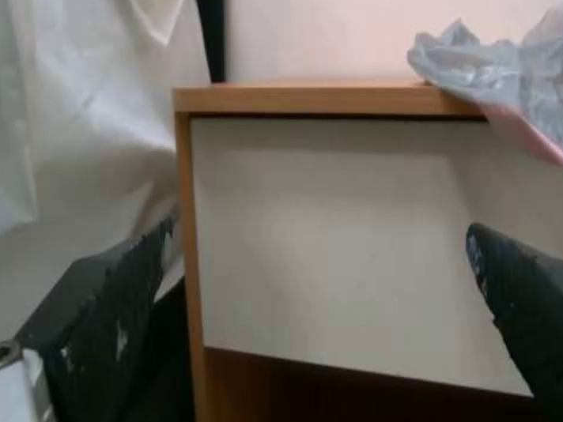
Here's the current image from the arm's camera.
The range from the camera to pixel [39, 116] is 10in.
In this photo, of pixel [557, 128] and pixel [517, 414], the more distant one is pixel [517, 414].
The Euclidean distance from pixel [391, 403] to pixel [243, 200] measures 17in.
